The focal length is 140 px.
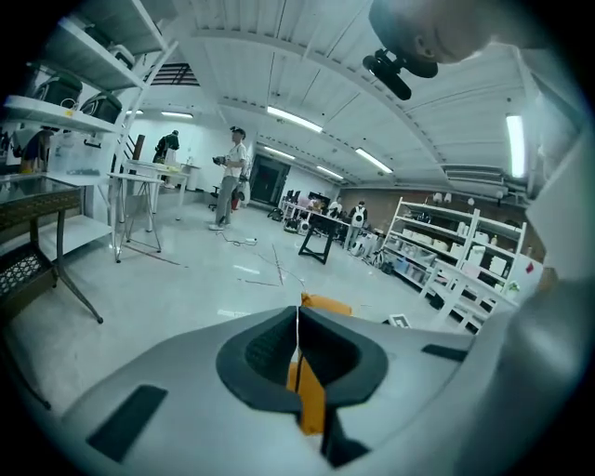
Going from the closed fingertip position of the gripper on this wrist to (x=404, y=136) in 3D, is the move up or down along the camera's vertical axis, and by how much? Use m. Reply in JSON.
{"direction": "up", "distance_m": 2.156}

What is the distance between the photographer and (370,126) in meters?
2.332

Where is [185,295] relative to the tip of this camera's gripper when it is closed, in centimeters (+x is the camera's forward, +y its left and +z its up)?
(67.2, 77.9, -34.2)

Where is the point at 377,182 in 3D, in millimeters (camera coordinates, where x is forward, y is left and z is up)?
(4966, -3259, 2241)

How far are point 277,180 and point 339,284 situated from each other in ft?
16.136

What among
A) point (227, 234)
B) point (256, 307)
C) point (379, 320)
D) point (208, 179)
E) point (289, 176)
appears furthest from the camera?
point (289, 176)

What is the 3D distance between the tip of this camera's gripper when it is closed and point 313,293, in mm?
1383

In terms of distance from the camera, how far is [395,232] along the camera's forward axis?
3259 millimetres

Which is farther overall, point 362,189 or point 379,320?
point 362,189

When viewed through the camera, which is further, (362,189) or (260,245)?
(362,189)

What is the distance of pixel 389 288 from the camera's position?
210.9cm

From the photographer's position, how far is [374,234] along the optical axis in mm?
4061

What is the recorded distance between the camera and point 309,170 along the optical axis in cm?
527.5

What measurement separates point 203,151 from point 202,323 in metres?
5.104

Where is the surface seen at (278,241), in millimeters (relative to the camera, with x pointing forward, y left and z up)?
(2706, 357, -58)

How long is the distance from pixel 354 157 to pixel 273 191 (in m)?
3.284

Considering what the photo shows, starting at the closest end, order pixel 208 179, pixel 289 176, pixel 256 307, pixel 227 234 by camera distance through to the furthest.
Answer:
pixel 256 307 < pixel 227 234 < pixel 208 179 < pixel 289 176

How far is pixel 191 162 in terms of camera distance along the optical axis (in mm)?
3613

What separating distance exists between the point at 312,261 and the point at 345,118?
308.7 cm

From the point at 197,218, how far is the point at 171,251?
1466 mm

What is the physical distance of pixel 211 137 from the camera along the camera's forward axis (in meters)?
3.550

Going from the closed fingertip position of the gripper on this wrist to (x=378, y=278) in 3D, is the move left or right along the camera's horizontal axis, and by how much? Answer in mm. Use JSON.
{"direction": "right", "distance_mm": 1595}

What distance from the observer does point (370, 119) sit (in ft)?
6.923

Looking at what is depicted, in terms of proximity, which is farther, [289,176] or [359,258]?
[289,176]

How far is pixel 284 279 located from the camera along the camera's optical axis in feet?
4.844

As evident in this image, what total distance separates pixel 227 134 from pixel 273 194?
2.803 metres

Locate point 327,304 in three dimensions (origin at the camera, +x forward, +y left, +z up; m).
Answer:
(0.382, -0.090, -0.194)
